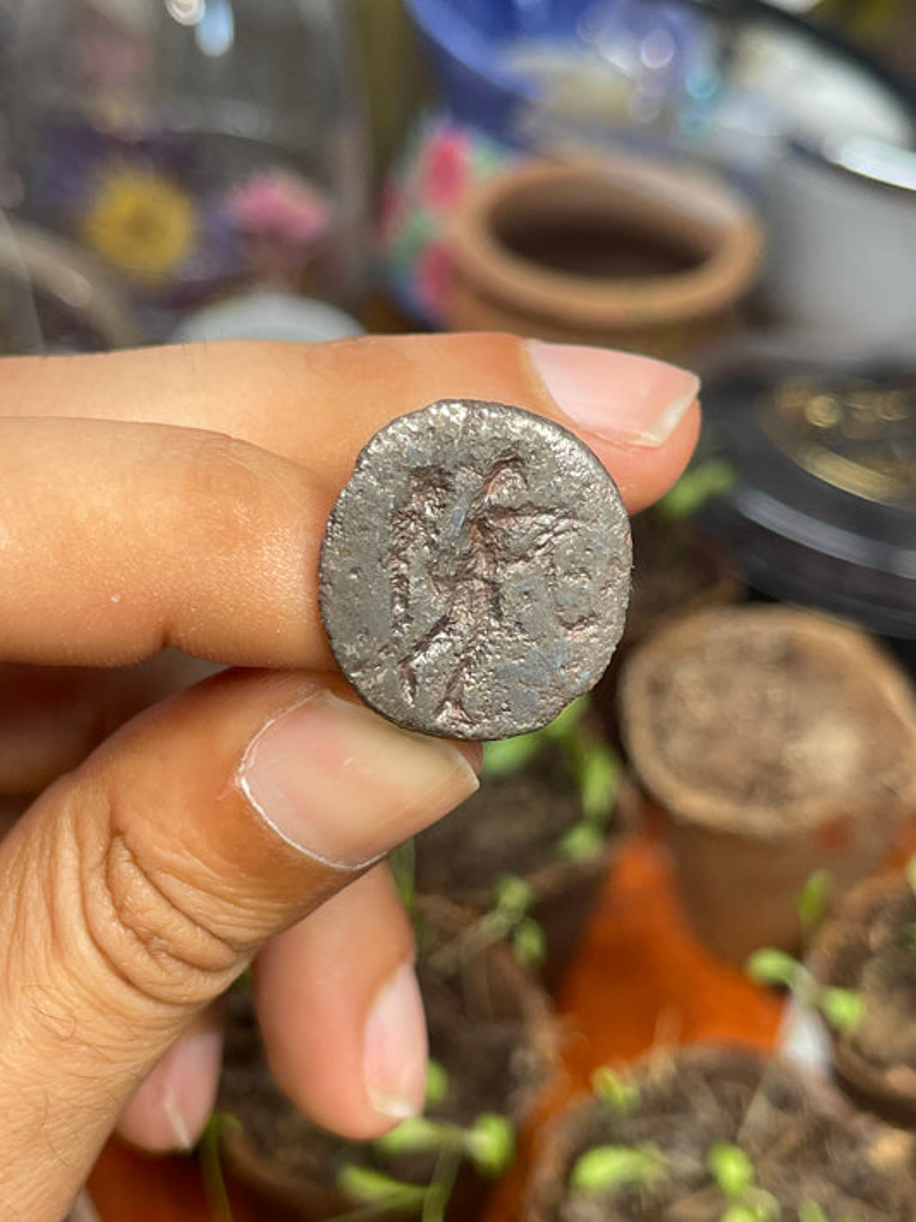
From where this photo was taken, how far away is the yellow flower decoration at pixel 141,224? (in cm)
45.3 centimetres
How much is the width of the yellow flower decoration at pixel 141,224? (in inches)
1.2 inches
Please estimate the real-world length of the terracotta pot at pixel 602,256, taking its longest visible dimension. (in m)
0.080 metres
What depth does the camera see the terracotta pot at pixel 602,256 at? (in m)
0.471 metres
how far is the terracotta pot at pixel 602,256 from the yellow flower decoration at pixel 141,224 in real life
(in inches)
4.8 inches
